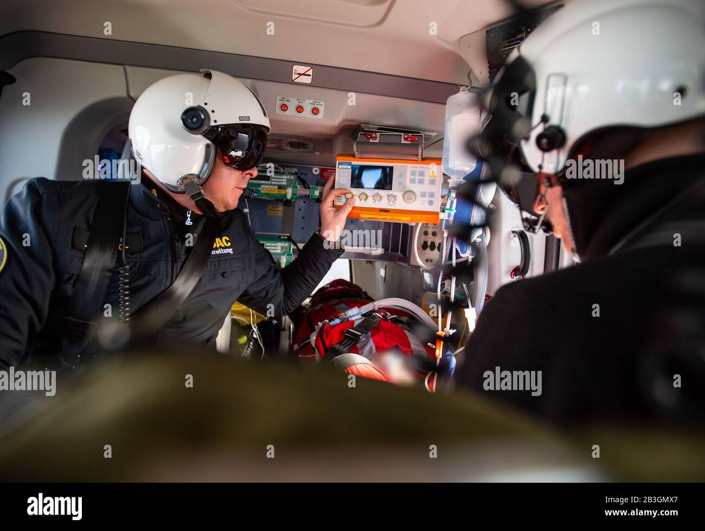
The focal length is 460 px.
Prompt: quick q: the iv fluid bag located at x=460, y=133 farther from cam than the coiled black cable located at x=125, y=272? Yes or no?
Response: Yes

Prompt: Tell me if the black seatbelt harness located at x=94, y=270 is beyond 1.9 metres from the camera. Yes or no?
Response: No

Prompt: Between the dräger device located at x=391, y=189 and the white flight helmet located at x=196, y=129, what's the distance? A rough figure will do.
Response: Approximately 0.51 metres

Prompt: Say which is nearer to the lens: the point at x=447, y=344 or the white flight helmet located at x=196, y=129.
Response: The white flight helmet located at x=196, y=129

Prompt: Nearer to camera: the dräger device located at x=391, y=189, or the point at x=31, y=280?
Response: The point at x=31, y=280

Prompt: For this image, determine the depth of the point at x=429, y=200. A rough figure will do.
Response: Approximately 1.21 metres

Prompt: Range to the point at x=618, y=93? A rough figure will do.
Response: Approximately 0.49 metres

